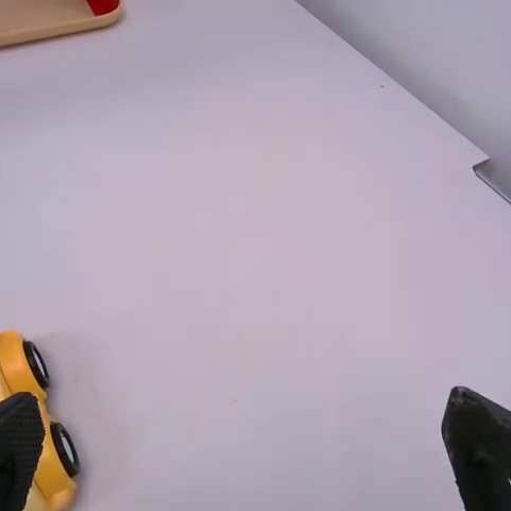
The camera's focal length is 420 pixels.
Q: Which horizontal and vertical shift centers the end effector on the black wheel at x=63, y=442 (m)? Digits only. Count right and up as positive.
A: -0.084, -0.090
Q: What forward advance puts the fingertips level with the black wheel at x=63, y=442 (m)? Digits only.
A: 0.068
